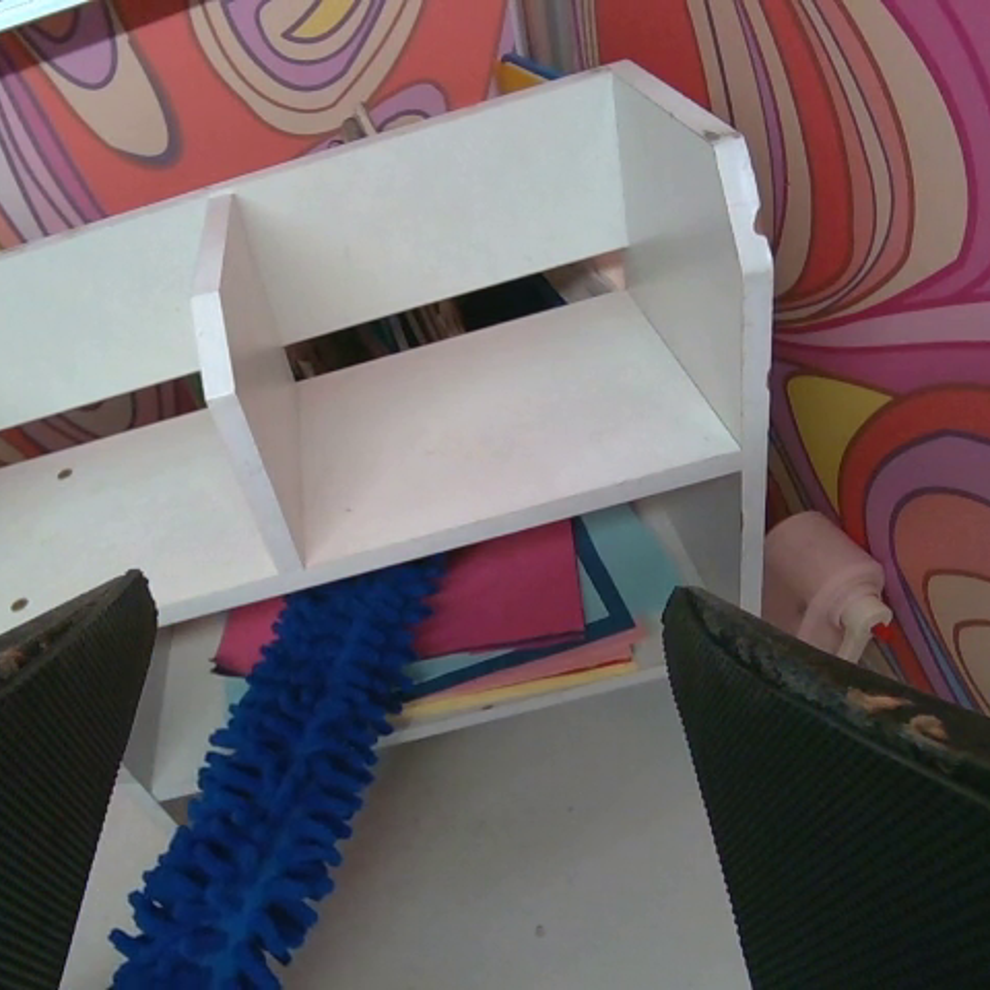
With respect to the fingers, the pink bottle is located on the right.
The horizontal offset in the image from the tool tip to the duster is 5.3 centimeters to the left.
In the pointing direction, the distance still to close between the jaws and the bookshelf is 19.6 centimeters.
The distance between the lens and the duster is 36.7 centimeters.
